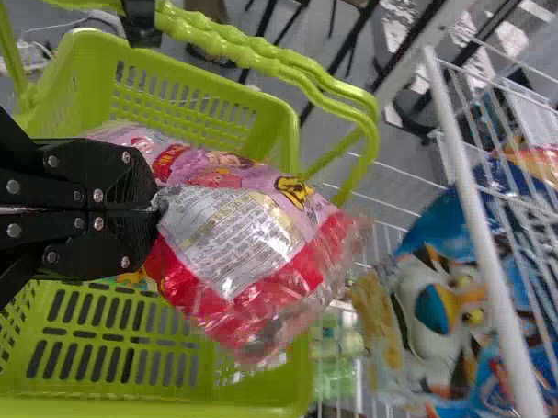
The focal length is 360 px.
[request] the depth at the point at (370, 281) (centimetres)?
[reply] Close to 47.7 centimetres.
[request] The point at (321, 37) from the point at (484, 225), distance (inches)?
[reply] Just about 85.3 inches.
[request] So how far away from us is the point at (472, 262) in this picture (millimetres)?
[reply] 380 millimetres or so.
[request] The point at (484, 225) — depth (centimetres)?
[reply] I'd say 22.8 centimetres.
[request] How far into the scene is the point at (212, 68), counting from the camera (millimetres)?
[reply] The camera is 1721 millimetres from the point at (212, 68).
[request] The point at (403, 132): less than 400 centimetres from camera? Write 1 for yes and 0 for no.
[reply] 1
